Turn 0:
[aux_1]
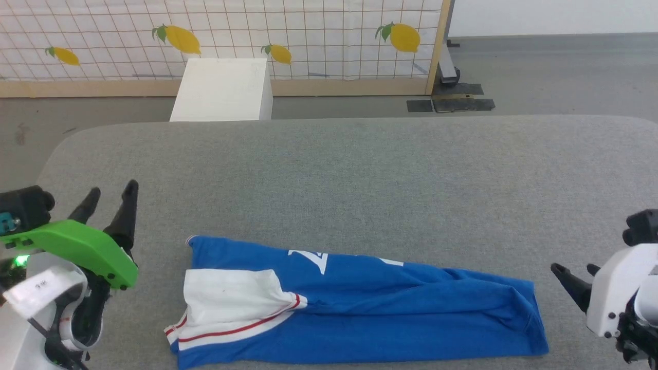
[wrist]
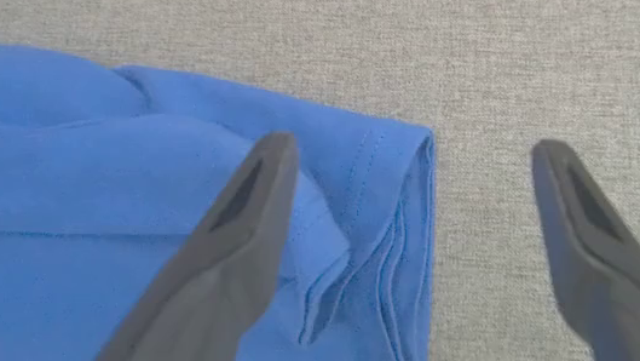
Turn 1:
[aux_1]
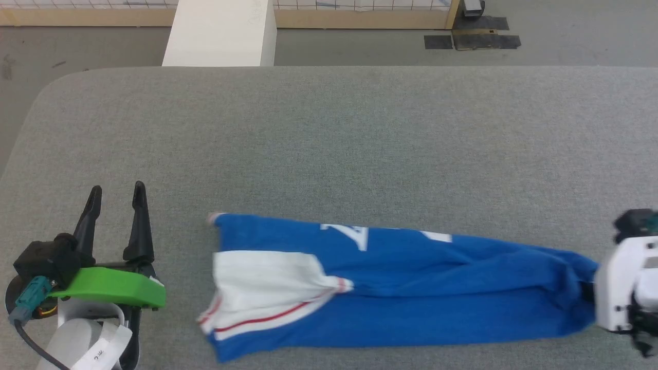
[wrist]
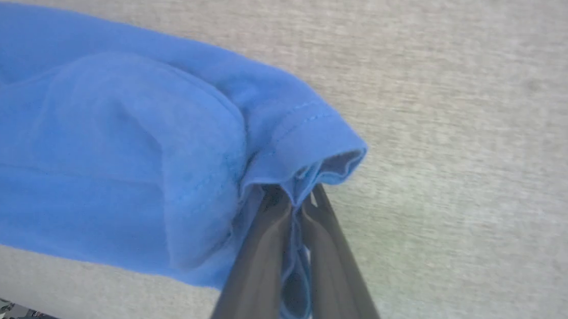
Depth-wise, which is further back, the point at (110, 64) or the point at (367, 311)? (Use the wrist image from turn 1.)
the point at (110, 64)
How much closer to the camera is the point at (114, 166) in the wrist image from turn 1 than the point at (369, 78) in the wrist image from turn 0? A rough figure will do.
4 in
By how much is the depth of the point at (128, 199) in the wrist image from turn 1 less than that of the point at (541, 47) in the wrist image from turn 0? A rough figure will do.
3 in
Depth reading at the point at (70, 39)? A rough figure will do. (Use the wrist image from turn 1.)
4 in
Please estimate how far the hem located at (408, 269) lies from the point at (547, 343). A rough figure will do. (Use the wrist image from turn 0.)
2 in
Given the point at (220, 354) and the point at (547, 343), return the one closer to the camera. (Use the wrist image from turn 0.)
the point at (220, 354)
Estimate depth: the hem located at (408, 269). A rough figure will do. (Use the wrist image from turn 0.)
8 in
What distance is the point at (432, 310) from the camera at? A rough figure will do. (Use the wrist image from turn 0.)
8 in
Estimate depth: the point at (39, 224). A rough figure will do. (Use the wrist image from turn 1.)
5 in
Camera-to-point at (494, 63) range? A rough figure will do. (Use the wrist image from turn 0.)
8 in
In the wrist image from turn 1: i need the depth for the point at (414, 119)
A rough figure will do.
4 in
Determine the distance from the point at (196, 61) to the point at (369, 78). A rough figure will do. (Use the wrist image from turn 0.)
3 in
